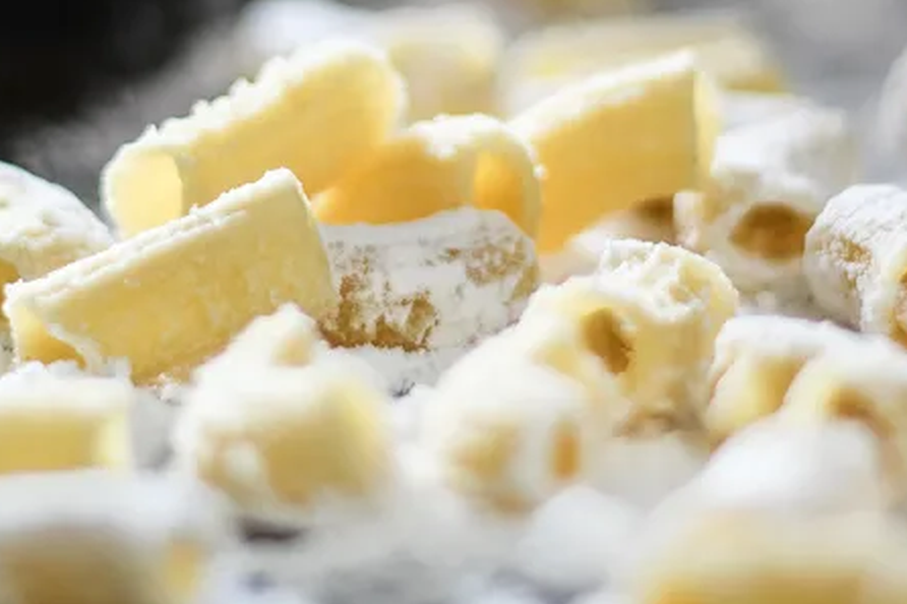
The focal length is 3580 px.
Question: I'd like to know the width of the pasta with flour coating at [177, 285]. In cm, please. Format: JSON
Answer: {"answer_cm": 1.5}

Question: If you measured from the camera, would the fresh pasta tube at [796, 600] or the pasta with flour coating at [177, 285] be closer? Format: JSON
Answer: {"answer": "fresh pasta tube"}

